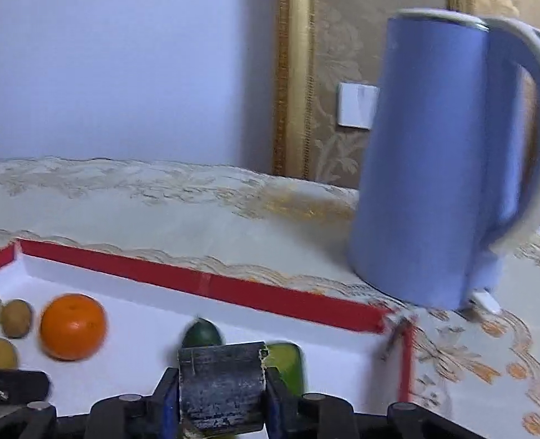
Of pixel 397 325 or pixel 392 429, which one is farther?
pixel 397 325

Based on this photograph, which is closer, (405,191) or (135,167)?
(405,191)

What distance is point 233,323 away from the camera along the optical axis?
0.895 feet

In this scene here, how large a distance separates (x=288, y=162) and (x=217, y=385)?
76.4 centimetres

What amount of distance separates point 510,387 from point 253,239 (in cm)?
27.2

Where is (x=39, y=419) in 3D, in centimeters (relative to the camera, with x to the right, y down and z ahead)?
(-4.9, 4.2, 7.2)

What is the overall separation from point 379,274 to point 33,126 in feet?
3.249

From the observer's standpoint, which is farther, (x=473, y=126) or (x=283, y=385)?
(x=473, y=126)

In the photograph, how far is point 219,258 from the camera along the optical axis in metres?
0.374

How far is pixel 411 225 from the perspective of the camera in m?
0.310

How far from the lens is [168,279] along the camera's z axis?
0.931ft

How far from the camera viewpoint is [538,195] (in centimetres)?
23.4

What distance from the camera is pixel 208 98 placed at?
3.038 ft

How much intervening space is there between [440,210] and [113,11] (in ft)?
2.930

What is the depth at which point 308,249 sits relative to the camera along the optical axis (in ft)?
1.322

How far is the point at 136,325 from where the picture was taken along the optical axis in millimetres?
268

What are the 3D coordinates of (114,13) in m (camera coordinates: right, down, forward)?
(-0.351, -0.507, 0.859)

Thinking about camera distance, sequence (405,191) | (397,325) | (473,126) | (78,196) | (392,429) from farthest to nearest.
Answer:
(78,196) → (405,191) → (473,126) → (397,325) → (392,429)

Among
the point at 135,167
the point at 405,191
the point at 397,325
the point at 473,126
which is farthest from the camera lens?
the point at 135,167

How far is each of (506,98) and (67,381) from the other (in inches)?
13.82

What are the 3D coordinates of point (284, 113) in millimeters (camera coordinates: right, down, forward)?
(32, -217, 828)

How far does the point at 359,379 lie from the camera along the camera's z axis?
0.761 feet

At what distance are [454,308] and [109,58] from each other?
3.004 ft
